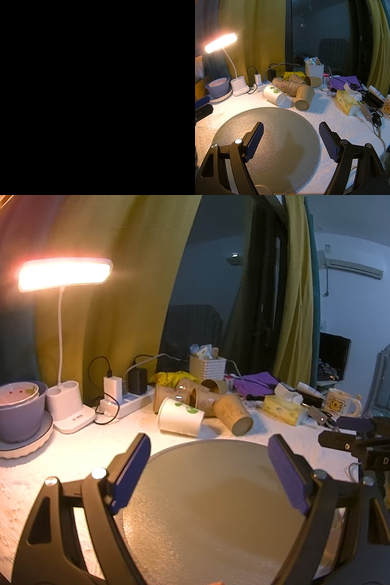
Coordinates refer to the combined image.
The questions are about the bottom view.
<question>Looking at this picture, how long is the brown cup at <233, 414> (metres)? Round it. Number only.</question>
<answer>0.10</answer>
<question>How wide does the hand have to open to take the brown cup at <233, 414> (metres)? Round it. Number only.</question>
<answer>0.06</answer>
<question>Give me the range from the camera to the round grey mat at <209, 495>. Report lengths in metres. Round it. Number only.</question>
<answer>0.22</answer>
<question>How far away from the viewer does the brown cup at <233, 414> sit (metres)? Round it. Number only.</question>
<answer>0.37</answer>
